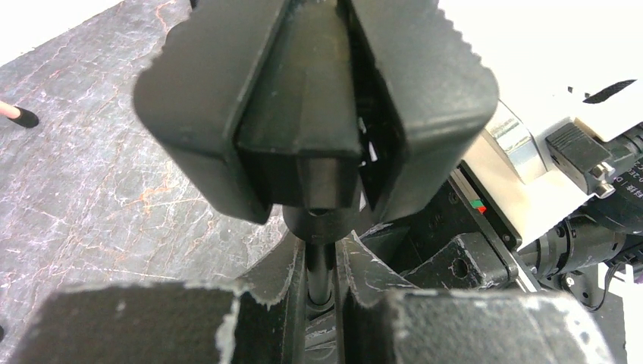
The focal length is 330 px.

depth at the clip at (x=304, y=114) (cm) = 5.3
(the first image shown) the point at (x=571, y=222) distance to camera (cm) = 18.5
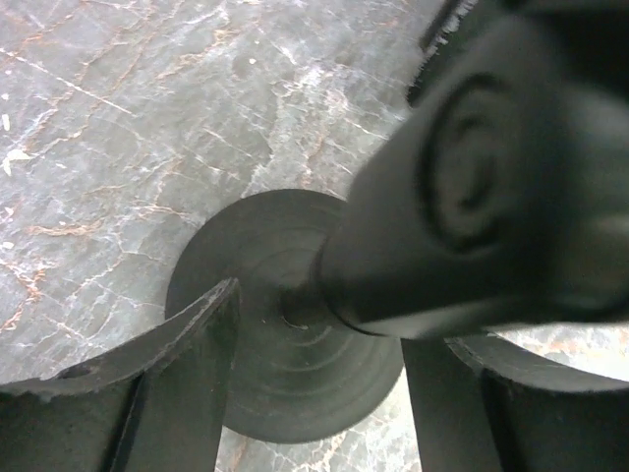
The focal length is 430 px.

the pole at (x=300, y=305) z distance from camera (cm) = 16.6
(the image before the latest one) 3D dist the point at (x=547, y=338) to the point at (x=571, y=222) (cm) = 19.4
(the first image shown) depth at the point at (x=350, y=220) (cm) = 9.6
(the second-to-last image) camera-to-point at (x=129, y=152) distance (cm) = 38.7
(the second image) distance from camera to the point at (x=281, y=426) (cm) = 18.0
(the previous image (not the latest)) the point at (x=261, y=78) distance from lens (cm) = 5.4
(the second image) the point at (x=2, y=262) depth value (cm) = 18.7
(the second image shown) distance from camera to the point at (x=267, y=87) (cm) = 22.7
